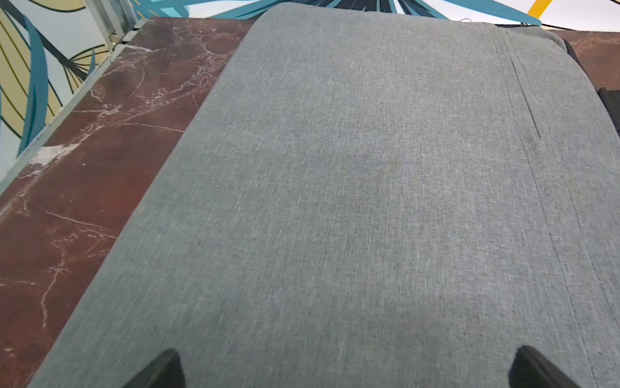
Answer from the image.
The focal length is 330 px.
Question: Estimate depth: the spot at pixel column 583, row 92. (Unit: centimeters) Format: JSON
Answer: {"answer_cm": 22.6}

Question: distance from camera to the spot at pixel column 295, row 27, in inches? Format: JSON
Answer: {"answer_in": 11.7}

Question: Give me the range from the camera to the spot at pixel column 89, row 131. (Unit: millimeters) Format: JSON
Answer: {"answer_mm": 283}

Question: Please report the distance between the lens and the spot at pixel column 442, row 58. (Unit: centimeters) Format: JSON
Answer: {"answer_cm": 25.3}

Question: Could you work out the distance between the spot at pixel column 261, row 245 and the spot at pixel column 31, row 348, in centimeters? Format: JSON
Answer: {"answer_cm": 12.6}

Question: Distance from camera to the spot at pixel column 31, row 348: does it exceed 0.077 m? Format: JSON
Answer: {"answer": true}

